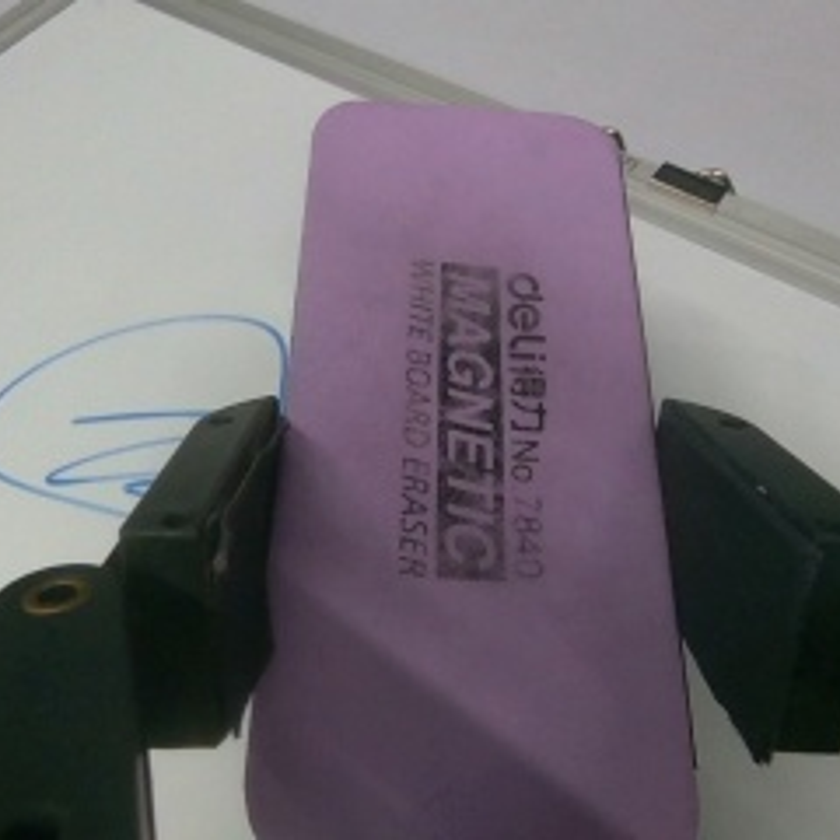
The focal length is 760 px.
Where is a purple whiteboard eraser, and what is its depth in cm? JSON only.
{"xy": [470, 715], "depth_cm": 8.2}
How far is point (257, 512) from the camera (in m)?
0.084
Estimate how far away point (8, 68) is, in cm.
26.8
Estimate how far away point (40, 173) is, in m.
0.237
